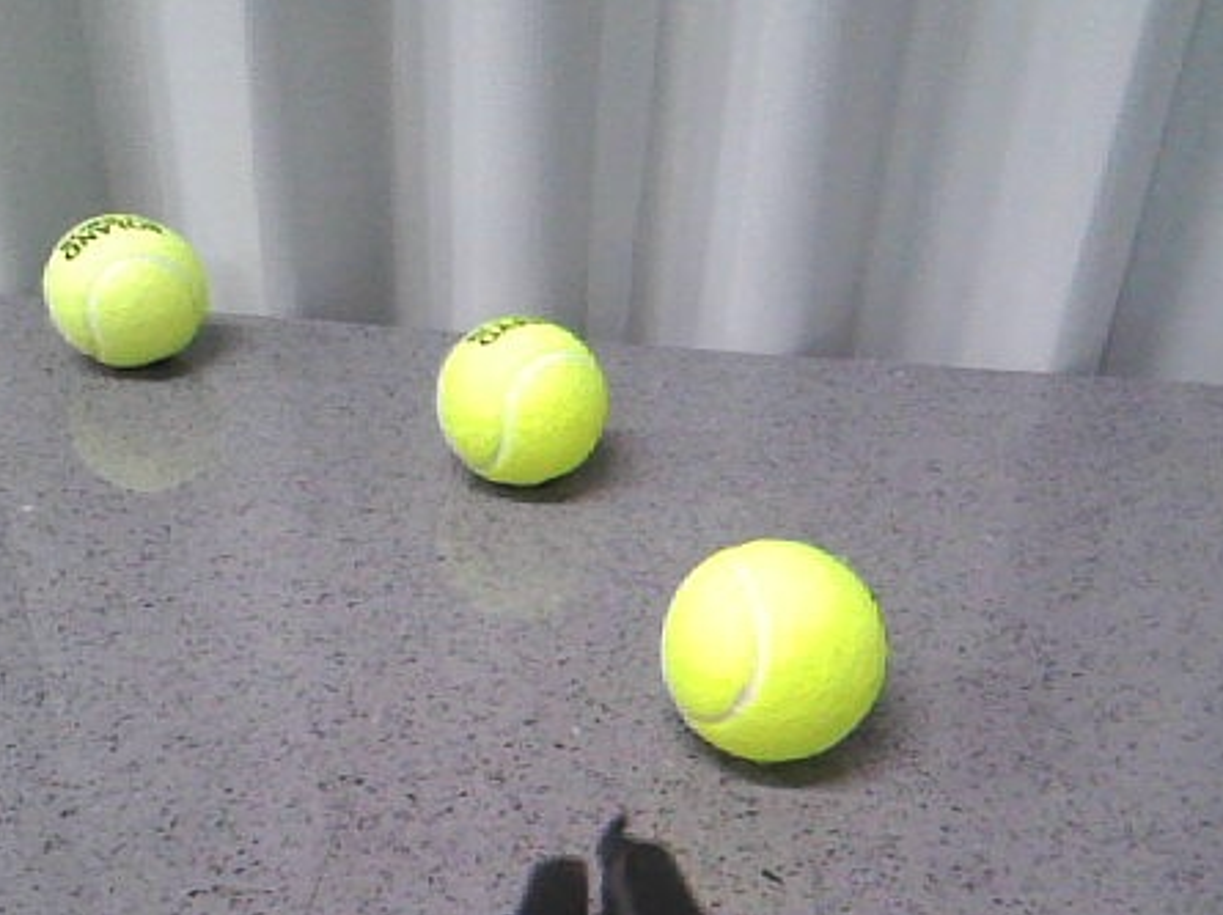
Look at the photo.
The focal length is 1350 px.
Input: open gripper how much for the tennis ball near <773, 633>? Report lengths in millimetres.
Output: 65 millimetres
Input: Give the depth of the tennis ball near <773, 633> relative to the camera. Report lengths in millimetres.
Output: 378 millimetres
